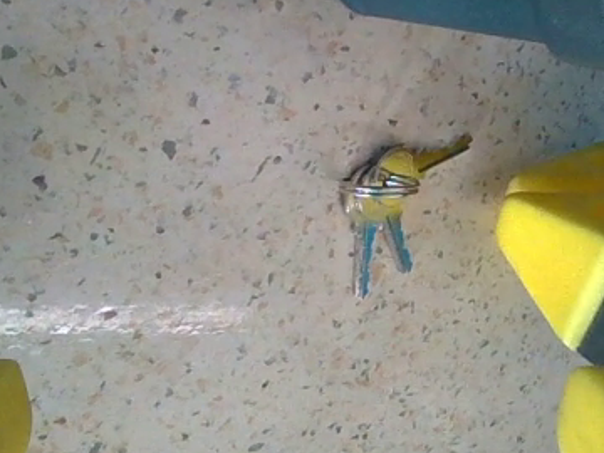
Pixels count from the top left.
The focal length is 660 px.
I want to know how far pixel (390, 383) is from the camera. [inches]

8.4 inches

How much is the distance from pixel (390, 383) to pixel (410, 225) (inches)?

2.1 inches

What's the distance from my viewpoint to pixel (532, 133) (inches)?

8.2 inches

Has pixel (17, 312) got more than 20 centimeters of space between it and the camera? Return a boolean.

False

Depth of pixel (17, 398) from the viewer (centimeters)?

9.3 centimeters

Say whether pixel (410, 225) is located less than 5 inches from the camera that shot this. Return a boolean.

False

